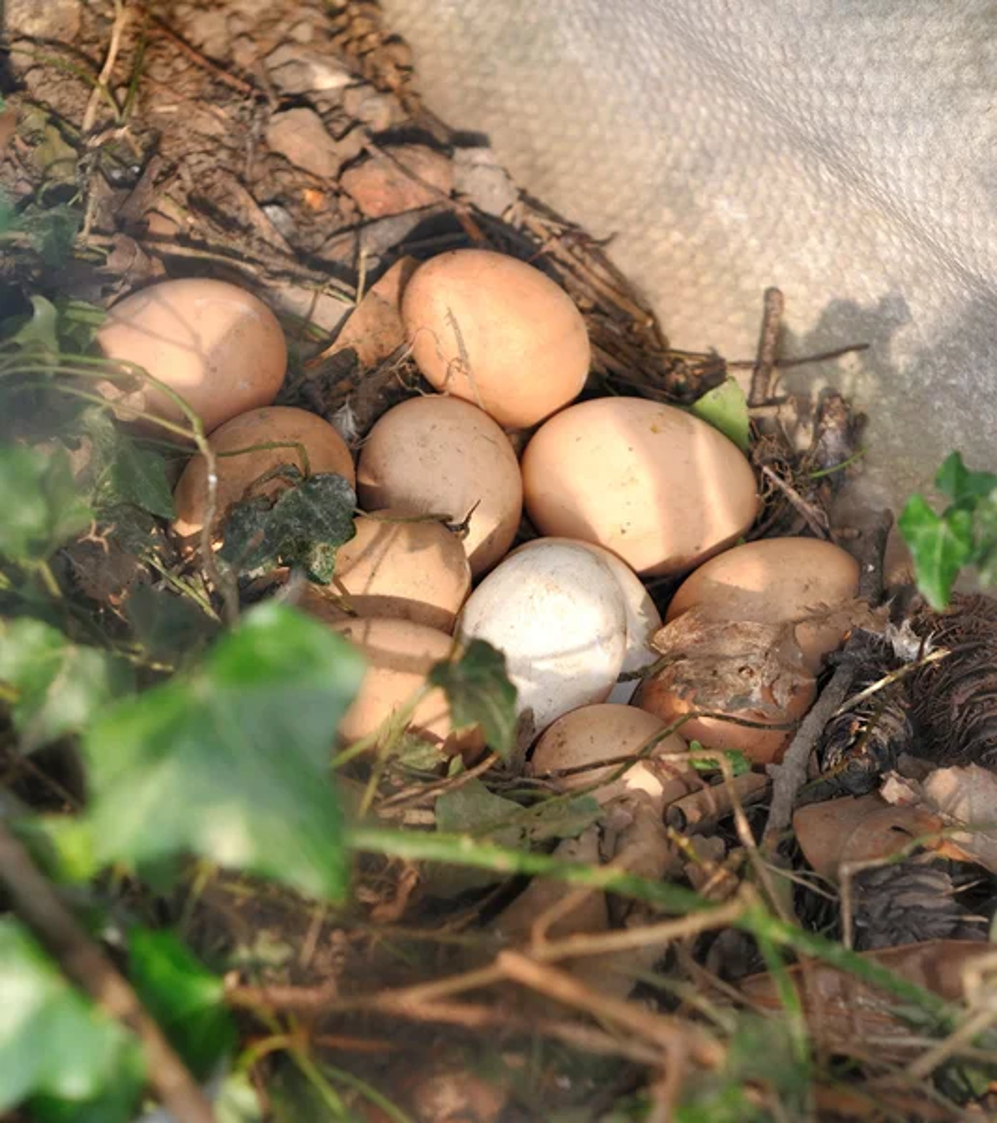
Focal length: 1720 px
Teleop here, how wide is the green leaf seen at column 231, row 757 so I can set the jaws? 51 millimeters.
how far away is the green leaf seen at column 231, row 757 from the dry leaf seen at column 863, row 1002 140 millimeters.
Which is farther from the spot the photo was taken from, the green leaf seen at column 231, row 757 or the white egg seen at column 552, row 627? The white egg.
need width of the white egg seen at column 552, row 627 39 millimeters.
